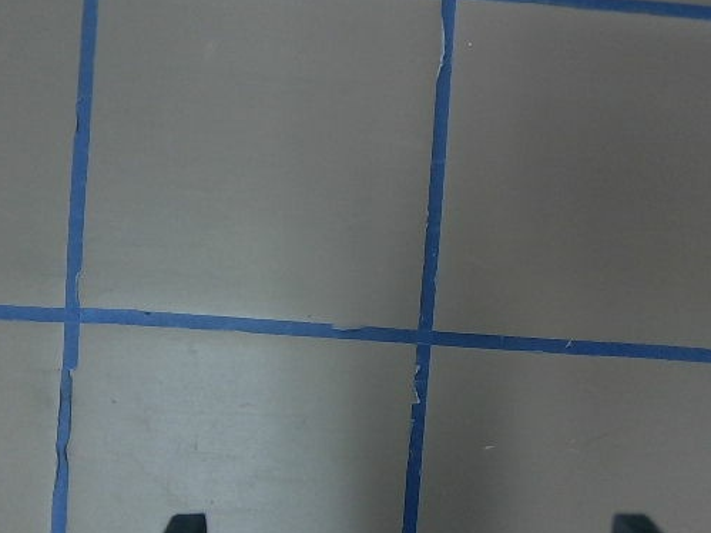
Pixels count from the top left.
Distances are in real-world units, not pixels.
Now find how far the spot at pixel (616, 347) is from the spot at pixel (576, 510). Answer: approximately 0.120 m
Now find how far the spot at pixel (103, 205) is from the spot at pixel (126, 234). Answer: approximately 0.025 m
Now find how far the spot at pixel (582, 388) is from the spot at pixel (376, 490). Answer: approximately 0.161 m
